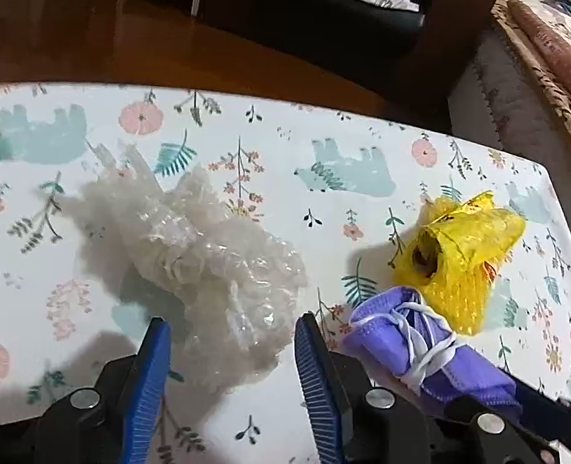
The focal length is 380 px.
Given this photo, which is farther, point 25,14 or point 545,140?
point 25,14

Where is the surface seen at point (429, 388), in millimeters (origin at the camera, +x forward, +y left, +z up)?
(147, -64, -66)

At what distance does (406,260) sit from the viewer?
0.606 feet

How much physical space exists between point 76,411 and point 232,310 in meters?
0.062

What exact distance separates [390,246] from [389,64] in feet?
3.743

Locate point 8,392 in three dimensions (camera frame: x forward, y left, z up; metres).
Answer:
(0.104, 0.099, -0.060)

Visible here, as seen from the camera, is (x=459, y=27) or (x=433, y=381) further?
(x=459, y=27)

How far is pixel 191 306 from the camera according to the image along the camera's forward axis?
0.126 m

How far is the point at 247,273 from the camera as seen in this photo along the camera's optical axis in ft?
0.413

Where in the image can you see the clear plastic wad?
(205,254)

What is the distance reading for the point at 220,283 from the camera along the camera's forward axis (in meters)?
0.122

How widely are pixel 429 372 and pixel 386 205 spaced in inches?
4.03

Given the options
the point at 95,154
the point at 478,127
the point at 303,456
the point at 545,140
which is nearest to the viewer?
the point at 303,456

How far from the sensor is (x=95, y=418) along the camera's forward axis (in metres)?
0.067

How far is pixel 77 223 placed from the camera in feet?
0.496

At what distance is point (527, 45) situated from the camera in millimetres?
787

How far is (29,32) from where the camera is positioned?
3.285 feet

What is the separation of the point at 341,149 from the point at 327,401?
17.1cm
